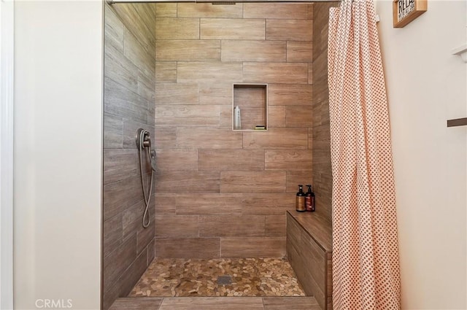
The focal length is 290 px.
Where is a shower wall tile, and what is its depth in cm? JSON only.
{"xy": [275, 11], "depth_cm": 264.0}
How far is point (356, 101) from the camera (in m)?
1.583
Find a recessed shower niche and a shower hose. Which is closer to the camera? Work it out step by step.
Recessed shower niche: at (250, 106), depth ≈ 275.3 cm
Shower hose: at (142, 181), depth ≈ 228.4 cm
Comparison: 228.4 < 275.3
Closer to the camera: shower hose
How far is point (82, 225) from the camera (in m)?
1.734
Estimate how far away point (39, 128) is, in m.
1.711
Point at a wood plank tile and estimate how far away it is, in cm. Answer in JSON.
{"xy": [209, 204], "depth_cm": 265.4}
